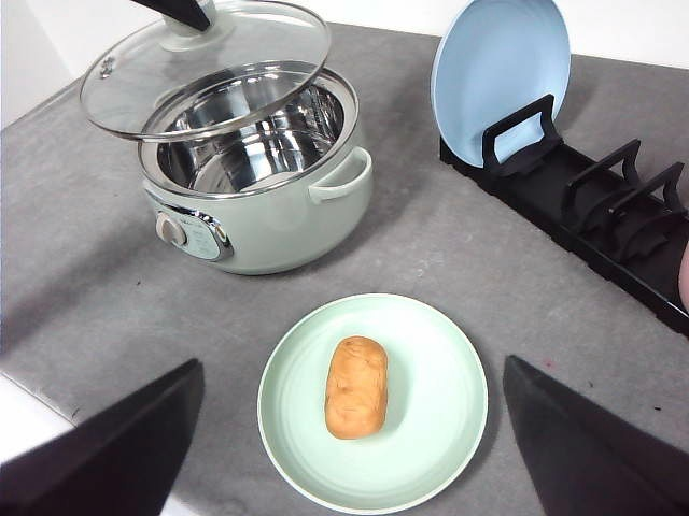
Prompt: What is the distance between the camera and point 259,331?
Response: Roughly 50.9 centimeters.

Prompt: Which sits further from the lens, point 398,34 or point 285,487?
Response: Point 398,34 is further away.

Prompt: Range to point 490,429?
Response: Its depth is about 41.5 centimeters.

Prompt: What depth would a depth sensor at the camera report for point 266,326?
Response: Approximately 51.2 centimeters.

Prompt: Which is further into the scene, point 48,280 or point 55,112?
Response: Looks like point 55,112.

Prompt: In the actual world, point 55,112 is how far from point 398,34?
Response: Roughly 61.6 centimeters.

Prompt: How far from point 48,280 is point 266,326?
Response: About 29.4 centimeters, straight-line.

